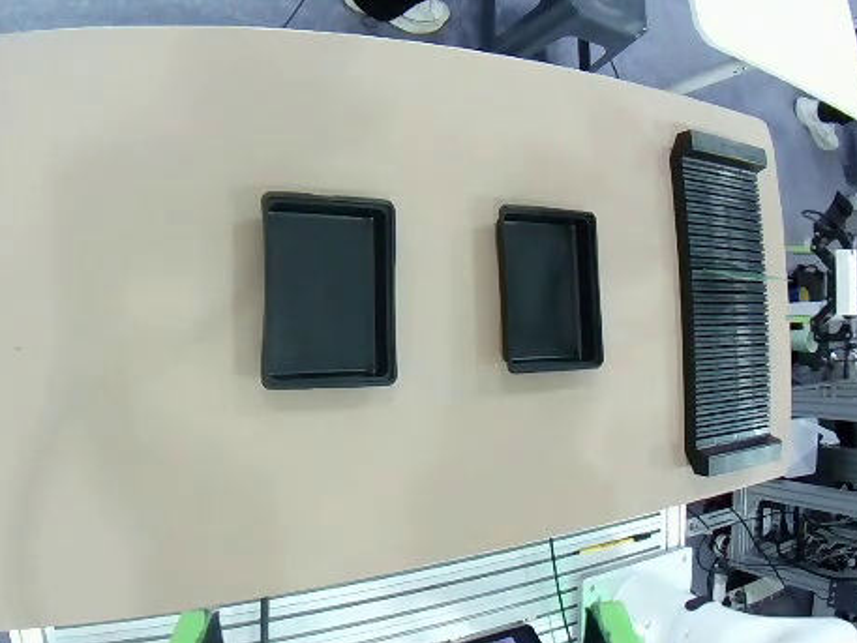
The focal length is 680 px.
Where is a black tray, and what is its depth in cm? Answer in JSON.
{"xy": [546, 244], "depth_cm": 78.0}
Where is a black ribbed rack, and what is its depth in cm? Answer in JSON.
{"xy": [717, 207], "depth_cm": 86.8}
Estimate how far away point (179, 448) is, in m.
0.63
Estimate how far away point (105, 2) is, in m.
1.28
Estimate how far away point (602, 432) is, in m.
0.84
